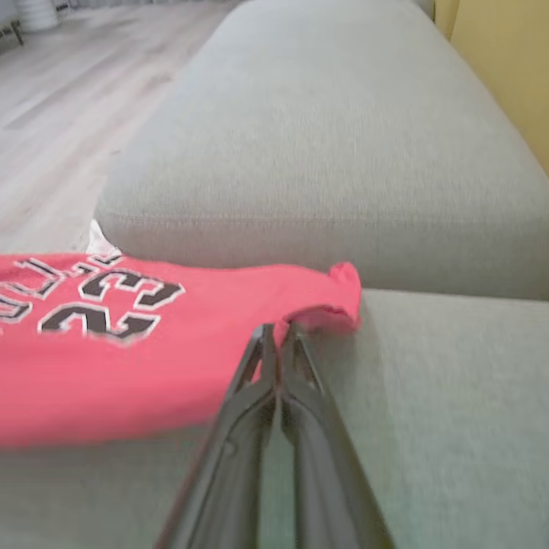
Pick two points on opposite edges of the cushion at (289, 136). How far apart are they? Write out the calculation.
Actual span: about 49.8 cm
Edge pixels: (143, 126), (532, 155)
Span in pixels = sqrt((532 - 143)^2 + (155 - 126)^2) = 390 px
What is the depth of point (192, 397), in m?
0.19
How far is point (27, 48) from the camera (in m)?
2.21
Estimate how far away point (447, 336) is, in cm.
24.5
